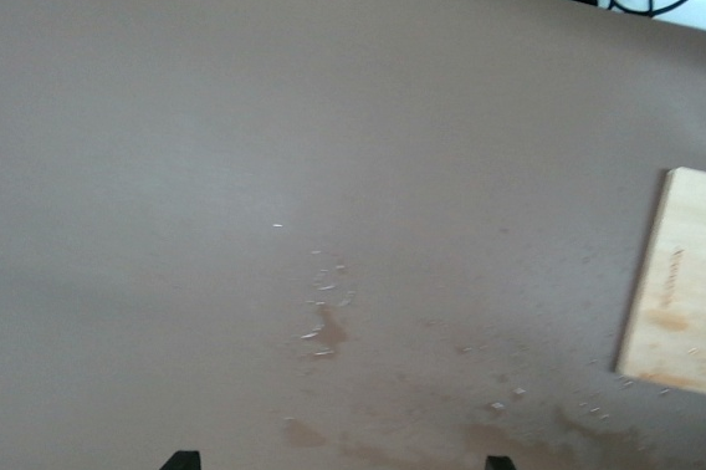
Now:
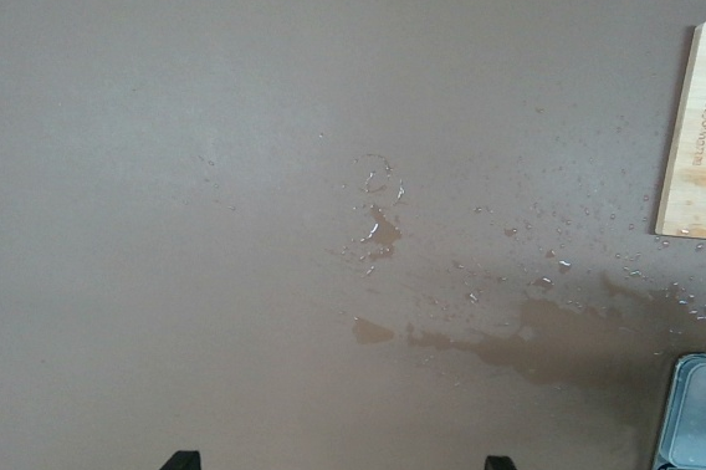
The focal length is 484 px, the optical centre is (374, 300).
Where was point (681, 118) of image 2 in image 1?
[650, 258]
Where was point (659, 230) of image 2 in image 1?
[621, 370]
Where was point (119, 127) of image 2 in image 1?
[76, 190]
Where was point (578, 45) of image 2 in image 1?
[549, 172]
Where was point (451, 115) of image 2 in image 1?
[413, 223]
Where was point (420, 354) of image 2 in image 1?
[352, 467]
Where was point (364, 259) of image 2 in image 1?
[305, 357]
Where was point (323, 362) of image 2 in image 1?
[247, 460]
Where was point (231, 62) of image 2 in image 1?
[197, 143]
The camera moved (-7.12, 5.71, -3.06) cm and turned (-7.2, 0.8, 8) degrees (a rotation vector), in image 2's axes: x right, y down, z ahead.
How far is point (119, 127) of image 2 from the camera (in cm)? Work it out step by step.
Same point in image 1: (76, 190)
Lens distortion: small
Corrected for the turn = (76, 190) rotated by (7.2, -0.8, -8) degrees = (40, 168)
Disparity in x = 40 - 119 = -79 px
Pixels from centre = 40 - 374 = -334 px
Depth = (focal length × move right - pixels from centre × move ahead) / disparity = (484 × (-7.12) - (-334) × (-3.06)) / (-79) = (-3446.08 - 1022.04) / (-79) = -4468.12 / (-79) = 56.6 cm
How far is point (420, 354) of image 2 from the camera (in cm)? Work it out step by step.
Same point in image 1: (352, 467)
Lens distortion: small
Corrected for the turn = (352, 467) rotated by (7.2, -0.8, -8) degrees = (365, 403)
Disparity in x = 365 - 420 = -55 px
Pixels from centre = 365 - 374 = -9 px
Depth = (focal length × move right - pixels from centre × move ahead) / disparity = (484 × (-7.12) - (-9) × (-3.06)) / (-55) = (-3446.08 - 27.54) / (-55) = -3473.62 / (-55) = 63.2 cm
